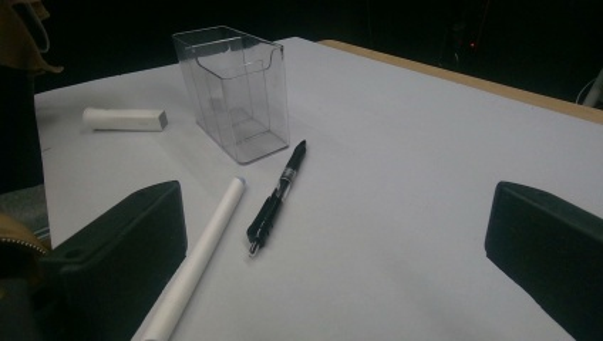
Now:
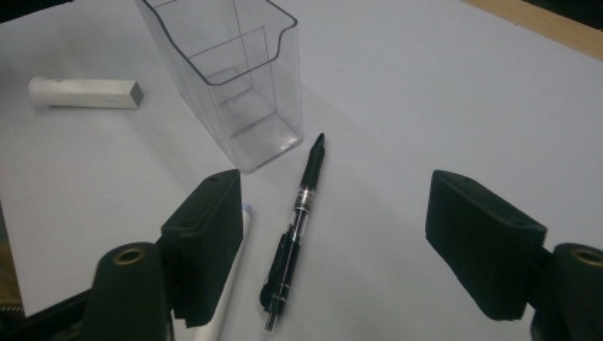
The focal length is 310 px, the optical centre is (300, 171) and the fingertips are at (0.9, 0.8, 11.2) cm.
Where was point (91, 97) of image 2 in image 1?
[129, 120]
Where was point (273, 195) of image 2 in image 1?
[264, 177]
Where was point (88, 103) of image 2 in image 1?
[126, 126]
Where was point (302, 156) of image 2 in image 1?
[289, 153]
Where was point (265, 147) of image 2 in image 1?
[259, 149]
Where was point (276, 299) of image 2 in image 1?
[260, 231]
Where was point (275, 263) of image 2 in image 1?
[260, 212]
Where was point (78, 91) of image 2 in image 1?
[120, 116]
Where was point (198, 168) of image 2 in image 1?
[204, 162]
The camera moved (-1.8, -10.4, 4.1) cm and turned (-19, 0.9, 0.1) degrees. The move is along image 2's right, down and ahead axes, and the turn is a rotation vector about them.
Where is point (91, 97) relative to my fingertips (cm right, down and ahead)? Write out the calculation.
In image 1: (129, 120)
Lens distortion: small
With the camera's turn undone = (129, 120) rotated by (19, -0.9, -0.1) degrees = (101, 3)
Shift in y = 3 - 97 = -94 px
Pixels from centre = 3 - 171 = -168 px
Depth = (focal length * move down - pixels from centre * move ahead) / shift = (310 * (-10.4) - (-168) * 4.1) / (-94) = (-3224 - (-688.8)) / (-94) = -2535.2 / (-94) = 27.0 cm
Right of the camera: about -18.5 cm
Down from the camera: about -6.5 cm
Offset = (right, down, depth) - fingertips = (-18.5, -6.5, 27.0) - (0.9, 0.8, 11.2) = (-19.4, -7.3, 15.8) cm
Is that point where the fingertips would close? no
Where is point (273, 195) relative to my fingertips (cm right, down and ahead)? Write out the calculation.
In image 1: (264, 177)
Lens distortion: small
With the camera's turn undone = (264, 177) rotated by (19, -0.9, -0.1) degrees = (257, 71)
Shift in y = 71 - 195 = -124 px
Pixels from centre = 71 - 171 = -100 px
Depth = (focal length * move down - pixels from centre * move ahead) / shift = (310 * (-10.4) - (-100) * 4.1) / (-124) = (-3224 - (-410)) / (-124) = -2814 / (-124) = 22.7 cm
Right of the camera = (x - centre x) * depth / focal length = (273 - 300) * 22.7 / 310 = -2.0 cm
Down from the camera = (y - centre y) * depth / focal length = (195 - 171) * 22.7 / 310 = 1.8 cm
Offset = (right, down, depth) - fingertips = (-2.0, 1.8, 22.7) - (0.9, 0.8, 11.2) = (-2.9, 1.0, 11.5) cm
Is that point where the fingertips would close? no
